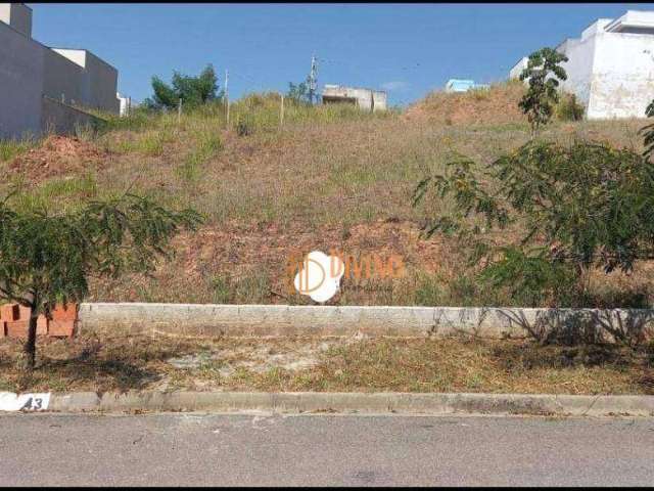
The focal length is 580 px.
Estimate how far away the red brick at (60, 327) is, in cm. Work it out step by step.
Edge pixels: (48, 328), (74, 328)
Physical size ≈ 30.8 cm
Apparent size = 74 − 48 = 26 px
Distance from the camera = focal length × physical size ÷ apparent size = 580 × 30.8 ÷ 26 = 687.1 cm
